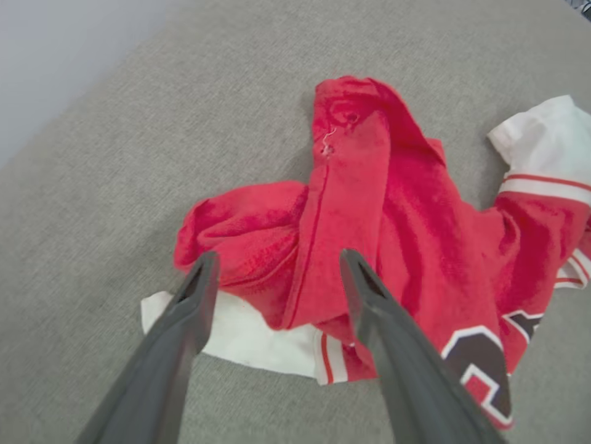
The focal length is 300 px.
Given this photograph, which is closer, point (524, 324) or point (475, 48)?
point (524, 324)

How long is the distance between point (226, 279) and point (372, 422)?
5.23 inches

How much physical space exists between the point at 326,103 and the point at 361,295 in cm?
17.0

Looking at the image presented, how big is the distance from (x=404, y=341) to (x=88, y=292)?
18.4 centimetres

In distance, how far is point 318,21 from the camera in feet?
0.872

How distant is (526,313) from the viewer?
0.181 metres

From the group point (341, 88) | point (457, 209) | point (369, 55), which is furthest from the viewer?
point (369, 55)

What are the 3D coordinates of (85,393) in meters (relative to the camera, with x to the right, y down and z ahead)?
(-0.117, 0.096, 0.156)

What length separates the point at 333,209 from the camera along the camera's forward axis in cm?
15.7

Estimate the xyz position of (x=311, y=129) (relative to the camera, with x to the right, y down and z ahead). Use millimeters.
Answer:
(12, -68, 227)

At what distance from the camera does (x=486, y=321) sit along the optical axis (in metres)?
0.140

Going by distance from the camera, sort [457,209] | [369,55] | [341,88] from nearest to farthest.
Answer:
[457,209], [341,88], [369,55]

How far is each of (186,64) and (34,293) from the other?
0.637 feet

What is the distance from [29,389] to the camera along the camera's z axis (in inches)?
6.02

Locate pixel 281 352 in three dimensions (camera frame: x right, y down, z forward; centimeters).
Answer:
(-0.8, 7.6, 17.2)

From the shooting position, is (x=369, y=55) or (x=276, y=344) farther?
(x=369, y=55)

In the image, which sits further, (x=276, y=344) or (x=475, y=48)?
(x=475, y=48)

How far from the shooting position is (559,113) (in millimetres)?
227

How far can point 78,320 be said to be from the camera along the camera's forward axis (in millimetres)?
167

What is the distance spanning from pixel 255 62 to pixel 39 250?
0.205 m

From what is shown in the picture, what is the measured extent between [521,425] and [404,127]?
0.221 meters

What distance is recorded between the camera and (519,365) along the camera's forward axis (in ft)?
0.694

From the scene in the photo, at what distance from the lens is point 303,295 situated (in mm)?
135
